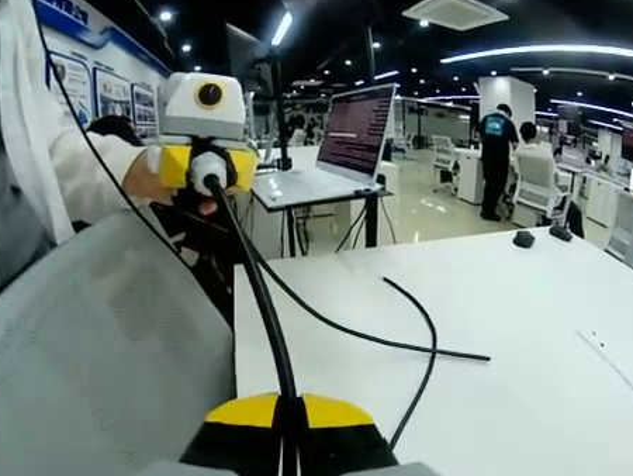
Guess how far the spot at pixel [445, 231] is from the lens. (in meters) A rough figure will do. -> 2.88 m.
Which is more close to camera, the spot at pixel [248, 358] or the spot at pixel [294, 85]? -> The spot at pixel [248, 358].
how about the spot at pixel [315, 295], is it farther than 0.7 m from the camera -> No.
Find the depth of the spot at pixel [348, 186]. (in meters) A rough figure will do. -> 0.68 m.
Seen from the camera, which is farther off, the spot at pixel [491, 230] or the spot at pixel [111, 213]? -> The spot at pixel [491, 230].
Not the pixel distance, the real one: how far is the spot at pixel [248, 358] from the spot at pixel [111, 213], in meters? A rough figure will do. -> 0.27 m.
